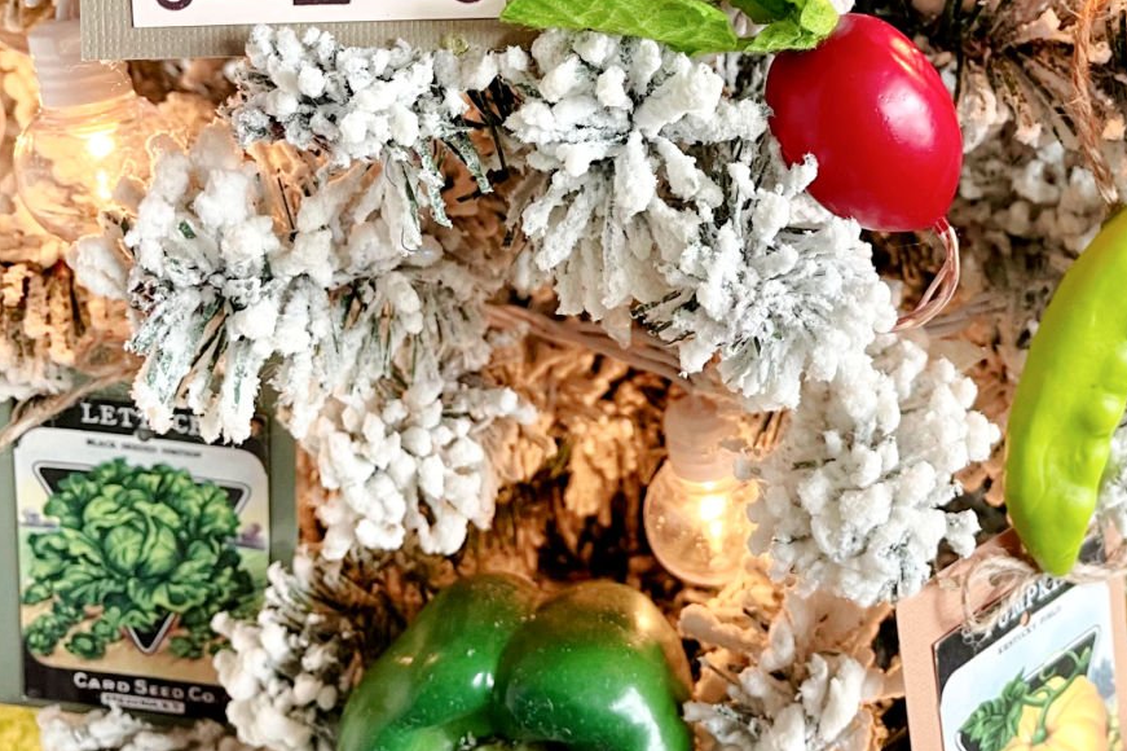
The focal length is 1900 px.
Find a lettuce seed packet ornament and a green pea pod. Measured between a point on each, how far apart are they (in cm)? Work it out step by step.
Lettuce seed packet ornament: pixel (131, 554), depth ≈ 46.9 cm
Green pea pod: pixel (1095, 361), depth ≈ 39.6 cm
Gap in the image plane ≈ 23.1 cm
Depth gap = 46.9 - 39.6 = 7.3 cm
Straight-line distance = √(gap in the image plane² + depth gap²) = √(23.1² + 7.3²) = 24.2 cm
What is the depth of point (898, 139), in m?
0.358
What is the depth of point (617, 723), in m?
0.424
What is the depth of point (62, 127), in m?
0.413
